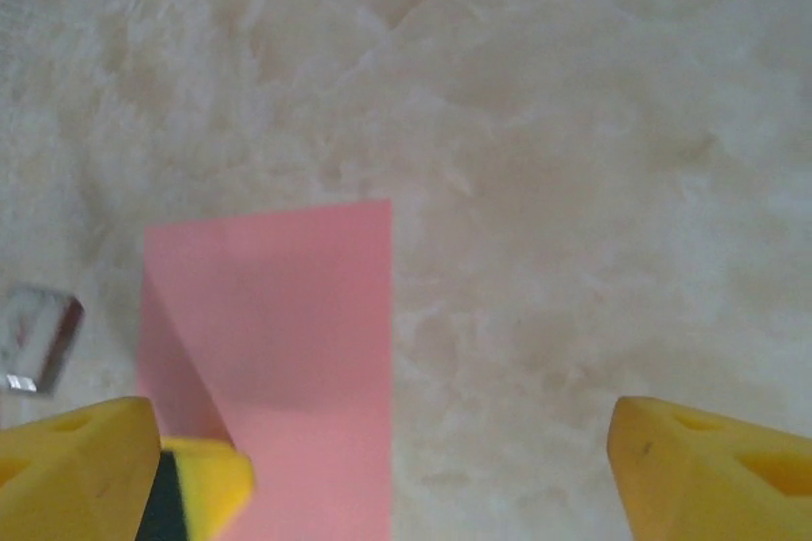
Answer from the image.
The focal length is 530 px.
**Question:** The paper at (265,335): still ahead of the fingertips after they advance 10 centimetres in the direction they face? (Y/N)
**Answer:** Y

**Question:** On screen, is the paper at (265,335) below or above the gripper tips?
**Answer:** above

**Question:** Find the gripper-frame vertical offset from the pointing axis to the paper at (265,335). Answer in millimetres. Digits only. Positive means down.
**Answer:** 99

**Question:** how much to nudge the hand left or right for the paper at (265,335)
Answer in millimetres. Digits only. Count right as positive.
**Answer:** -60

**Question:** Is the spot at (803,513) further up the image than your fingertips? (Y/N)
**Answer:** N

